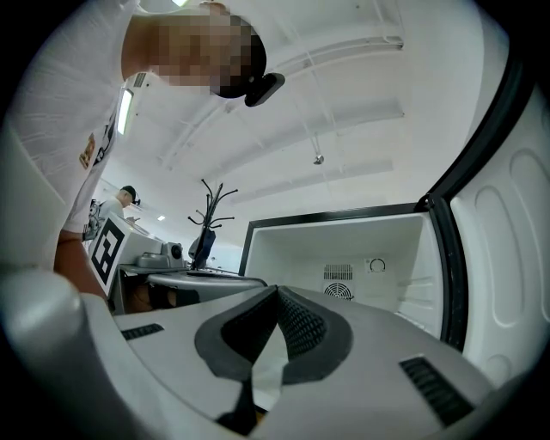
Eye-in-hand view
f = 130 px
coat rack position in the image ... [209, 214]
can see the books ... No.
